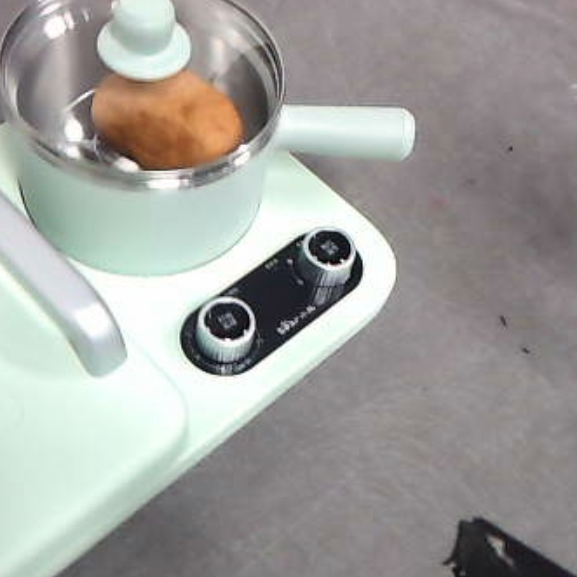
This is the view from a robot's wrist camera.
the potato at [166, 119] left or right of hand - left
the potato at [166, 119] vertical misalignment, end effector frame - up by 1.7 inches
